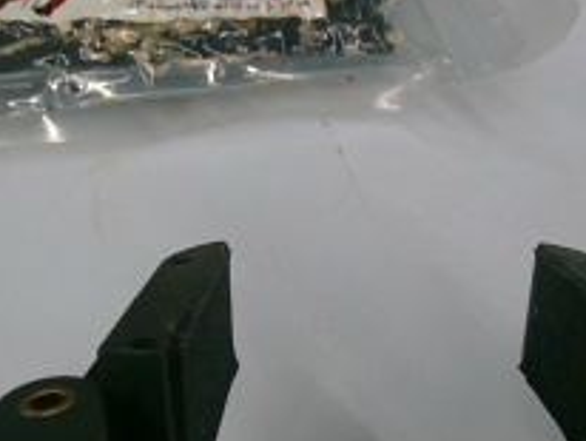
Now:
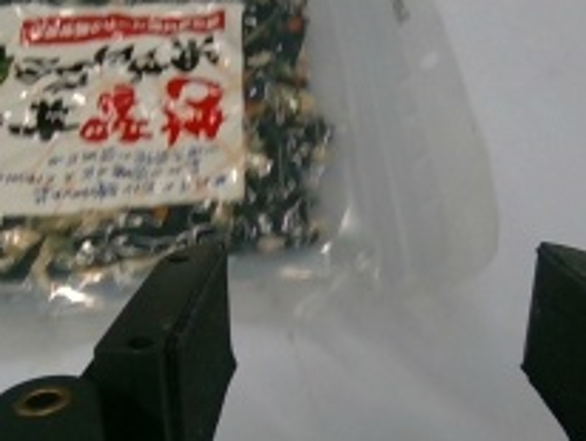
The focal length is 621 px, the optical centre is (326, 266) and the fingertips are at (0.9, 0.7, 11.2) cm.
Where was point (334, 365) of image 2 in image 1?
[409, 144]
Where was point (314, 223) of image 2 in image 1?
[388, 39]
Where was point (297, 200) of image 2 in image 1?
[371, 23]
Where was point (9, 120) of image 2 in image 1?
out of view
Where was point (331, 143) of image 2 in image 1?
out of view
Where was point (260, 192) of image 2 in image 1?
[339, 14]
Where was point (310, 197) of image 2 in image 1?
[382, 22]
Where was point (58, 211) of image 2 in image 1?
[152, 20]
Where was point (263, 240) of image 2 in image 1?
[346, 47]
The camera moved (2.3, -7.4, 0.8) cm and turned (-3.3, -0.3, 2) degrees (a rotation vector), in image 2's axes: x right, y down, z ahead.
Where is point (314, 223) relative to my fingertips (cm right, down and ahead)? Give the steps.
Match in image 1: (388, 39)
Lens distortion: small
Corrected for the turn = (388, 39) rotated by (3.3, 0.3, -2) degrees = (384, -5)
Disparity in y = -5 − 223 = -228 px
Pixels from centre = -5 − 266 = -271 px
Depth = (focal length × move down − pixels from centre × move ahead) ÷ disparity = (621 × (-7.4) − (-271) × 0.8) ÷ (-228) = (-4595.4 − (-216.8)) ÷ (-228) = -4378.6 ÷ (-228) = 19.2 cm
Right of the camera = (x − centre x) × depth ÷ focal length = (314 − 326) × 19.2 ÷ 621 = -0.4 cm
Down from the camera = (y − centre y) × depth ÷ focal length = (223 − 266) × 19.2 ÷ 621 = -1.3 cm
Offset = (right, down, depth) − fingertips = (-0.4, -1.3, 19.2) − (0.9, 0.7, 11.2) = (-1.3, -2.0, 8.0) cm
Is that point where the fingertips would close? no
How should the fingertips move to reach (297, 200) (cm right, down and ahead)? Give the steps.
Match in image 1: (371, 23)
Lens distortion: small
Corrected for the turn = (371, 23) rotated by (3.3, 0.3, -2) degrees = (366, -21)
Disparity in y = -21 − 200 = -221 px
Pixels from centre = -21 − 266 = -287 px
Depth = (focal length × move down − pixels from centre × move ahead) ÷ disparity = (621 × (-7.4) − (-287) × 0.8) ÷ (-221) = (-4595.4 − (-229.6)) ÷ (-221) = -4365.8 ÷ (-221) = 19.8 cm
Right of the camera = (x − centre x) × depth ÷ focal length = (297 − 326) × 19.8 ÷ 621 = -0.9 cm
Down from the camera = (y − centre y) × depth ÷ focal length = (200 − 266) × 19.8 ÷ 621 = -2.1 cm
Offset = (right, down, depth) − fingertips = (-0.9, -2.1, 19.8) − (0.9, 0.7, 11.2) = (-1.8, -2.8, 8.6) cm
Is that point where the fingertips would close? no
